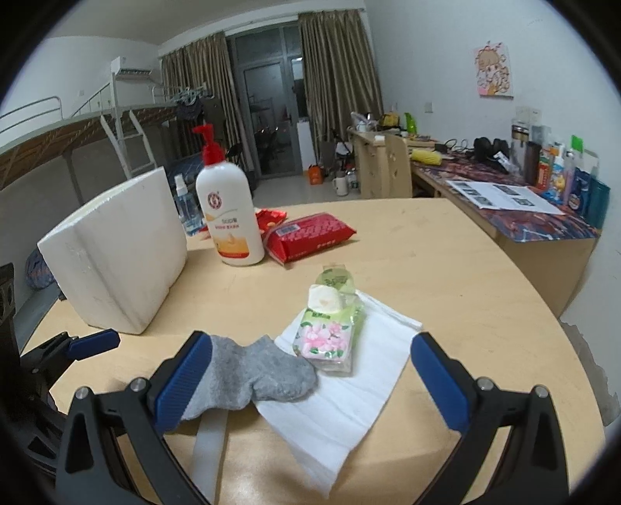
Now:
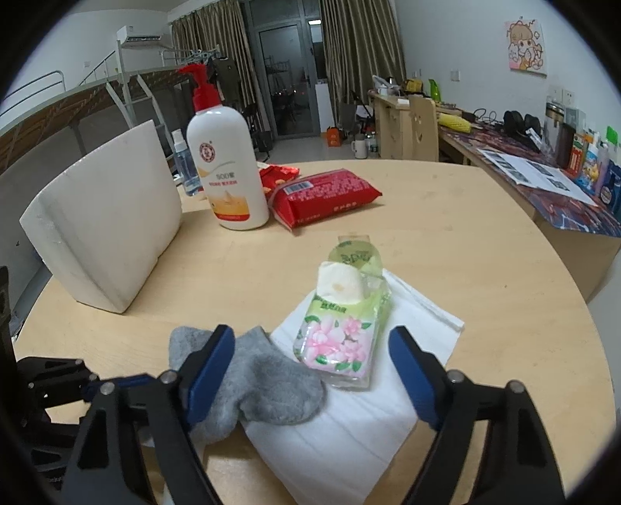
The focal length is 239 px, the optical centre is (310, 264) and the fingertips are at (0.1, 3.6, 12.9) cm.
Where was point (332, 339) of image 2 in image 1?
[321, 336]
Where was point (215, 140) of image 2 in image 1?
[222, 191]
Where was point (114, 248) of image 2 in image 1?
[135, 277]
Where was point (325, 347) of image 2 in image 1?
[317, 342]
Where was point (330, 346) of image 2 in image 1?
[320, 340]
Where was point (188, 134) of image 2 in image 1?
[196, 184]
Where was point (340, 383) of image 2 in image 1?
[328, 366]
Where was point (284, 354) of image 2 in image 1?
[285, 352]
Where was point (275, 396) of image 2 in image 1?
[280, 377]
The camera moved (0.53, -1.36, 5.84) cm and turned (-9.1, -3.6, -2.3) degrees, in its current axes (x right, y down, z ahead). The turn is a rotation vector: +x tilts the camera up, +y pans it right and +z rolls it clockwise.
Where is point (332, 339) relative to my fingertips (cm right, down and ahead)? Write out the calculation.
In image 1: (321, 336)
Lens distortion: small
Without the rotation = (321, 336) rotated by (9.1, 3.6, 2.3) degrees = (333, 297)
Shift in y = 297 - 339 = -42 px
Pixels from centre = 297 - 264 = 33 px
Depth = (focal length * move down - pixels from centre * move ahead) / shift = (239 * (-1.36) - 33 * 5.84) / (-42) = (-325.04 - 192.72) / (-42) = -517.76 / (-42) = 12.3 cm
Right of the camera ≈ 1.2 cm
Down from the camera ≈ 4.0 cm
From the fingertips = (right, down, depth) - fingertips = (1.2, 4.0, 12.3) - (0.1, 3.6, 12.9) = (1.1, 0.4, -0.6) cm
Between the fingers? yes
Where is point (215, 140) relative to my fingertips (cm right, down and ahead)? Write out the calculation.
In image 1: (222, 191)
Lens distortion: too large to triangulate
Estimated depth ≈ 19.4 cm
Right of the camera ≈ -9.2 cm
Down from the camera ≈ -11.9 cm
From the fingertips = (right, down, depth) - fingertips = (-9.2, -11.9, 19.4) - (0.1, 3.6, 12.9) = (-9.3, -15.5, 6.5) cm
Between the fingers? no
